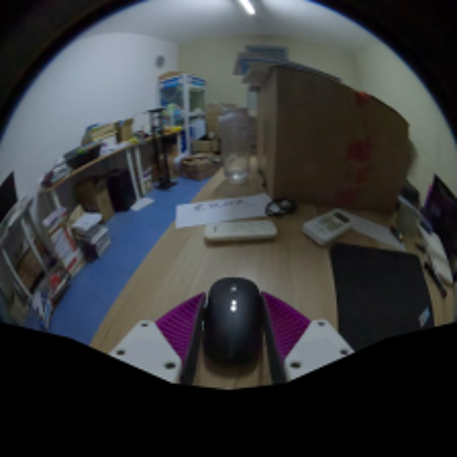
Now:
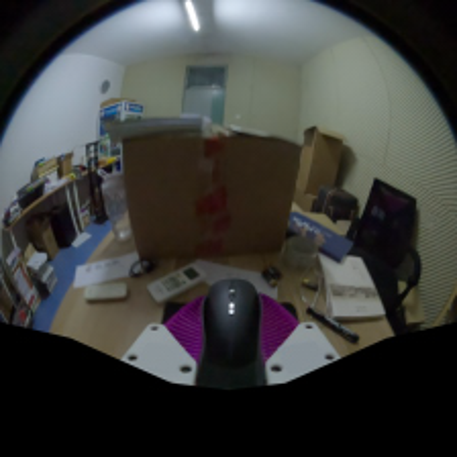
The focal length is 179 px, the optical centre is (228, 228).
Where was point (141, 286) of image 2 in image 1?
[291, 226]
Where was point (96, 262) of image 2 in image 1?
[209, 201]
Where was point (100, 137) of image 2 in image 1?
[163, 107]
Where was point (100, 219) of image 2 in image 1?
[165, 185]
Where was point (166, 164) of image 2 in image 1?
[326, 100]
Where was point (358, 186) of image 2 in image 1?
[419, 180]
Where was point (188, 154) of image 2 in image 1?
[345, 98]
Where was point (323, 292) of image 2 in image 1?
[428, 254]
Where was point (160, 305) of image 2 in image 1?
[323, 246]
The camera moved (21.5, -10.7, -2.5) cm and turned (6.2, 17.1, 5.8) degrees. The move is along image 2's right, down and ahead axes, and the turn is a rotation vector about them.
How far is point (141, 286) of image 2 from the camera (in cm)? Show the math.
Same point in image 1: (291, 226)
Lens distortion: too large to triangulate
Depth ~ 36.1 cm
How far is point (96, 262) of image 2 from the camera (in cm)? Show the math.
Same point in image 1: (209, 201)
Lens distortion: too large to triangulate
Depth ~ 40.3 cm
